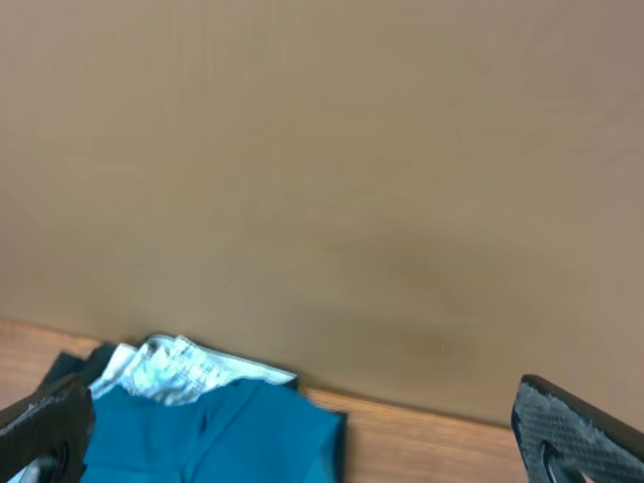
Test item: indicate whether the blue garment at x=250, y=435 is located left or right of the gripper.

Left

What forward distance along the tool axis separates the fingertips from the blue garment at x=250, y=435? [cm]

~16.7 cm

